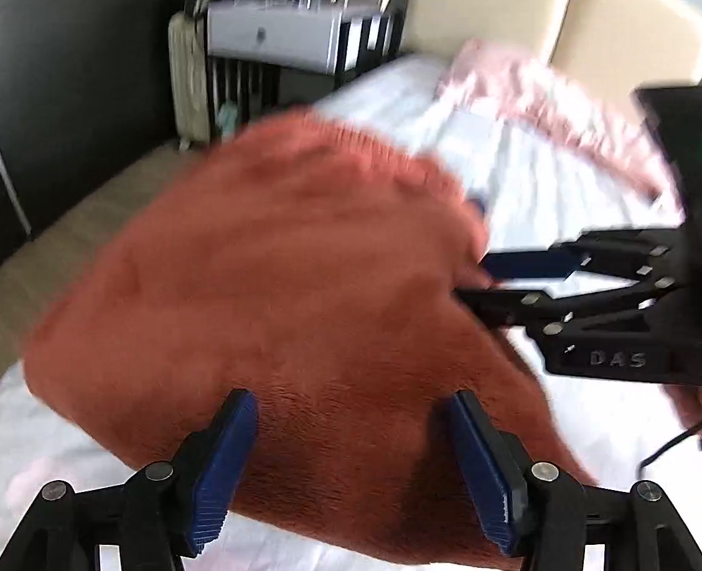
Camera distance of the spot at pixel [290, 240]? 18.6 cm
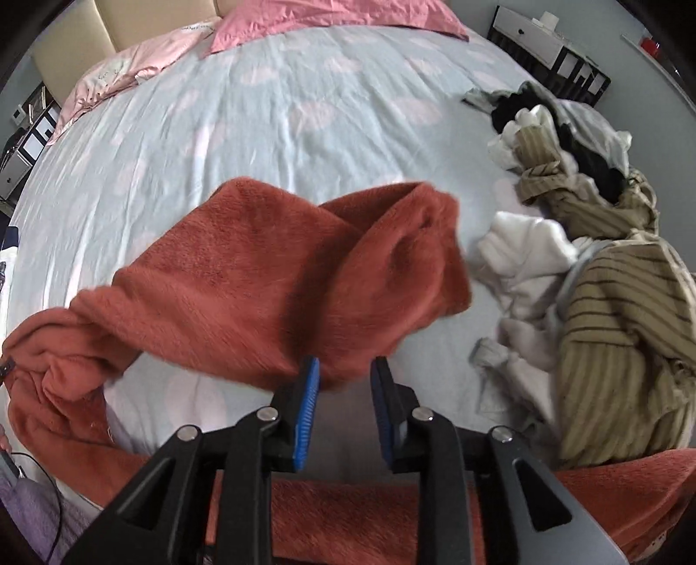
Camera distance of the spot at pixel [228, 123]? 29.8 cm
